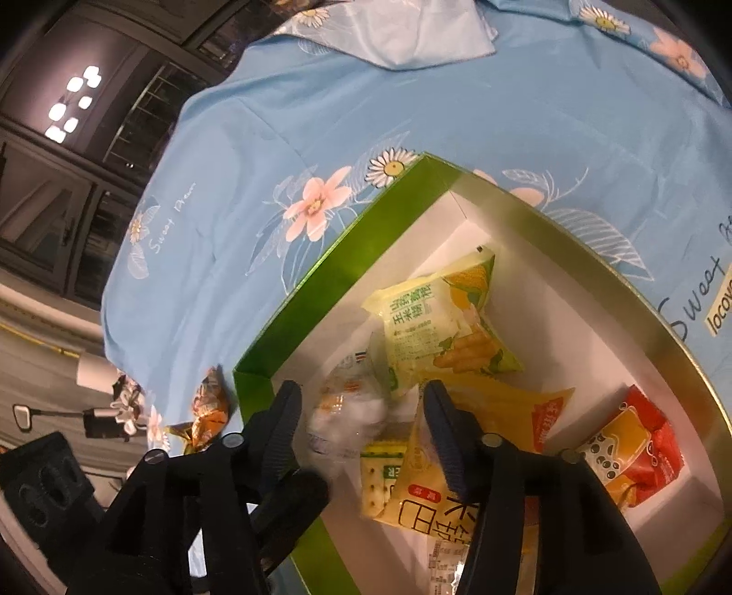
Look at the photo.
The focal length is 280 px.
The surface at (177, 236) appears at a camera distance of 47 centimetres.
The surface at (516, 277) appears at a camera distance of 16 centimetres.
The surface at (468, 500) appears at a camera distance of 6 centimetres.
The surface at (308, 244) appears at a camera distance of 30 centimetres.
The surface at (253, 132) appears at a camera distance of 40 centimetres.
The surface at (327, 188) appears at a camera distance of 31 centimetres.
